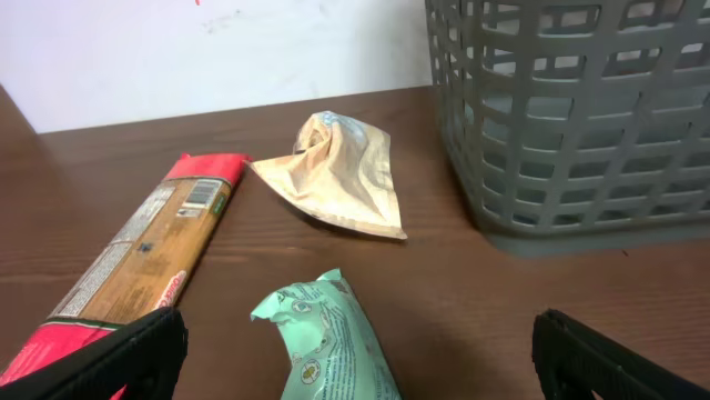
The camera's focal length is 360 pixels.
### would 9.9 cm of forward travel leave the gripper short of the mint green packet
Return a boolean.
false

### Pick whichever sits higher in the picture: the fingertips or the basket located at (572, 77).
the basket located at (572, 77)

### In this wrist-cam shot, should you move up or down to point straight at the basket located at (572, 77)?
up

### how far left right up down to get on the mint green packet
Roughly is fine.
left by 1 cm / down by 10 cm

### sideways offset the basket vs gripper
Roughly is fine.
right by 12 cm

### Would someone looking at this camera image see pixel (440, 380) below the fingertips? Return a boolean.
true

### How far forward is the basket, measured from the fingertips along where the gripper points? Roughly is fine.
approximately 13 cm

